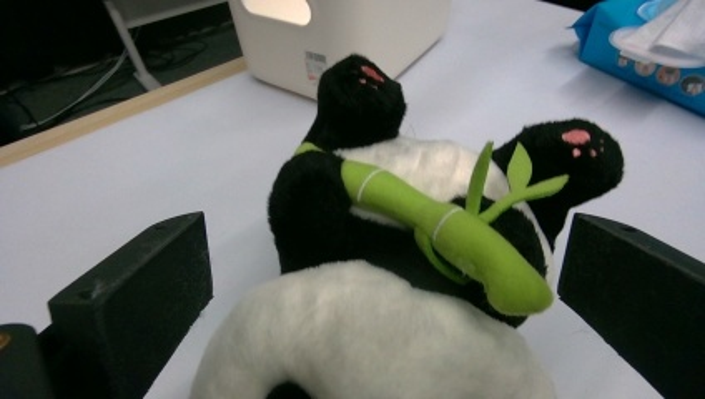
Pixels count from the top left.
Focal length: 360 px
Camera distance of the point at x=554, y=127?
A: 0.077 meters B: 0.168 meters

B

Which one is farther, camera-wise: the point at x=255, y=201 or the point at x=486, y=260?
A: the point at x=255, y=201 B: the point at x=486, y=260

A

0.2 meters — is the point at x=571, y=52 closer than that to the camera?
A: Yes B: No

B

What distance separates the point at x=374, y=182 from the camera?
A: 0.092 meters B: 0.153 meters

B

